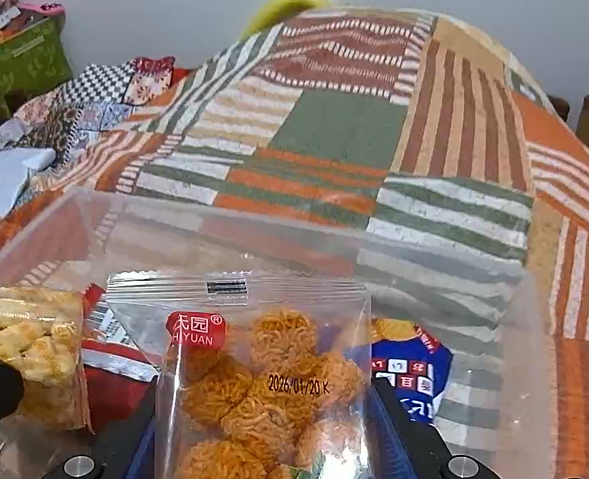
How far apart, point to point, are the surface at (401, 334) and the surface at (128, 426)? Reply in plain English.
roughly 0.124 m

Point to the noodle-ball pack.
(272, 437)

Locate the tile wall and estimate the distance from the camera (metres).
The camera can't see the tile wall from here.

